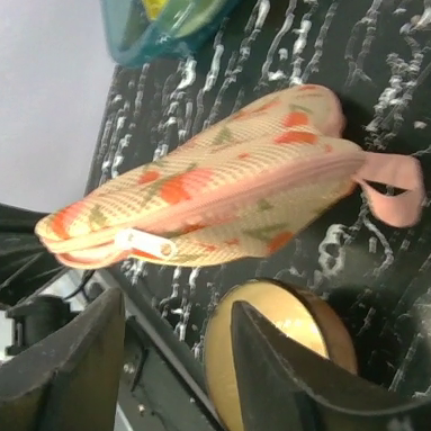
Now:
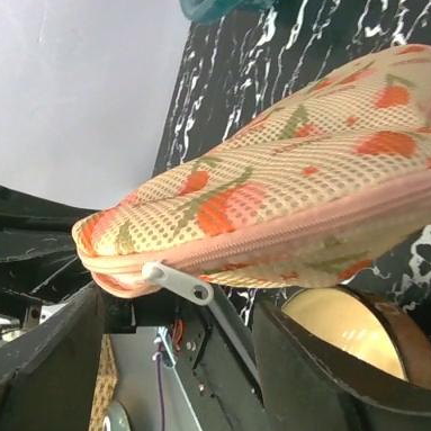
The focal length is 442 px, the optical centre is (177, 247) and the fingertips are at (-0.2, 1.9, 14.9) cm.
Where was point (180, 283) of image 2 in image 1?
[149, 243]
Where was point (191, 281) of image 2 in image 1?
[159, 241]
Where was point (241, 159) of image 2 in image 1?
[184, 159]
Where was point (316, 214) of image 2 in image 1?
[252, 181]
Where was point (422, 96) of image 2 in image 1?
[318, 119]
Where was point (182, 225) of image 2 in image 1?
[148, 199]
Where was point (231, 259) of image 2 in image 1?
[189, 220]
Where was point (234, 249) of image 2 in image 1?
[192, 211]
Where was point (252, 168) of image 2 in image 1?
[195, 162]
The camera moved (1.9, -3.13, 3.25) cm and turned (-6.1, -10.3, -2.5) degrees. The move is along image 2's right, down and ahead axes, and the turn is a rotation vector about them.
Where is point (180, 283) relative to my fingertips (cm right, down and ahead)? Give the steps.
Match in image 1: (149, 243)
Lens distortion: small
Corrected for the turn = (149, 243) rotated by (6.1, 10.3, 2.5) degrees = (230, 196)
Parallax in y = 196 − 283 = -87 px
Pixels from centre = 196 − 247 = -51 px
Depth = (focal length × move down − pixels from centre × move ahead) ÷ parallax = (442 × (-3.13) − (-51) × 3.25) ÷ (-87) = (-1383.46 − (-165.75)) ÷ (-87) = -1217.71 ÷ (-87) = 14.0 cm
Right of the camera = (x − centre x) × depth ÷ focal length = (180 − 177) × 14.0 ÷ 442 = 0.1 cm
Down from the camera = (y − centre y) × depth ÷ focal length = (283 − 247) × 14.0 ÷ 442 = 1.1 cm
From the fingertips = (right, down, depth) − fingertips = (0.1, 1.1, 14.0) − (-0.2, 1.9, 14.9) = (0.3, -0.8, -0.9) cm
Between the fingers? maybe
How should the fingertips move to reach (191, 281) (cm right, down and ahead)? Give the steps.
Match in image 1: (159, 241)
Lens distortion: small
Corrected for the turn = (159, 241) rotated by (6.1, 10.3, 2.5) degrees = (240, 194)
Parallax in y = 194 − 281 = -87 px
Pixels from centre = 194 − 247 = -53 px
Depth = (focal length × move down − pixels from centre × move ahead) ÷ parallax = (442 × (-3.13) − (-53) × 3.25) ÷ (-87) = (-1383.46 − (-172.25)) ÷ (-87) = -1211.21 ÷ (-87) = 13.9 cm
Right of the camera = (x − centre x) × depth ÷ focal length = (191 − 177) × 13.9 ÷ 442 = 0.4 cm
Down from the camera = (y − centre y) × depth ÷ focal length = (281 − 247) × 13.9 ÷ 442 = 1.1 cm
From the fingertips = (right, down, depth) − fingertips = (0.4, 1.1, 13.9) − (-0.2, 1.9, 14.9) = (0.6, -0.8, -1.0) cm
Between the fingers? maybe
